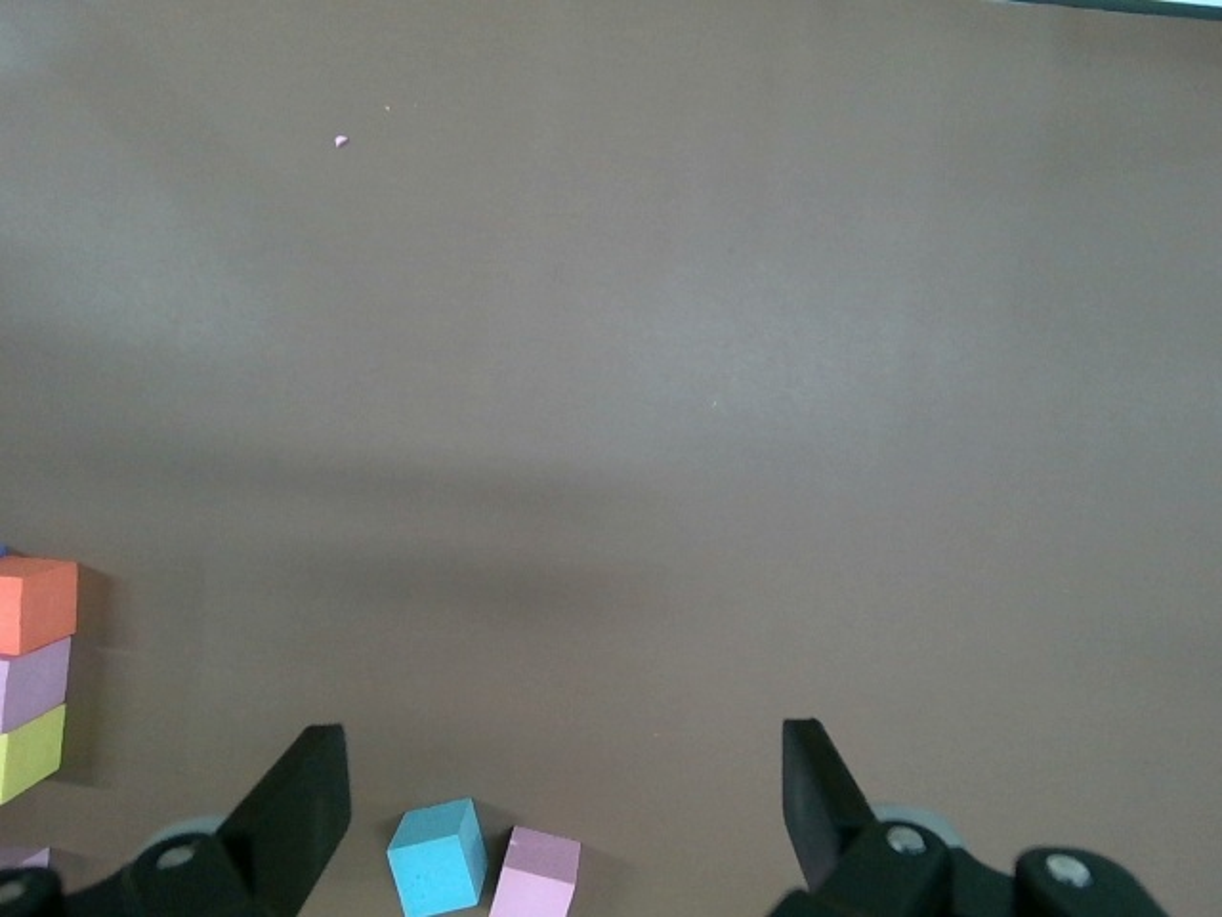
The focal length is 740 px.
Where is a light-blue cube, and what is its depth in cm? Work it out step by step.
Location: (440, 858)
Edge pixels: (391, 871), (484, 848)
Size in pixels = √((484 - 391)² + (871 - 848)²) = 96 px
Actual size ≈ 7.5 cm
Depth = focal length · actual size / size in pixels = 740 · 7.5 / 96 = 57.8 cm
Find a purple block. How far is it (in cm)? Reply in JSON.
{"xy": [35, 677], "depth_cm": 59.8}
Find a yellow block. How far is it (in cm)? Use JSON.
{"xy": [31, 749], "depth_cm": 60.5}
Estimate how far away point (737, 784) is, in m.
0.62
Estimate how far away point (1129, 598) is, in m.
0.60
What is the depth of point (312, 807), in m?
0.13
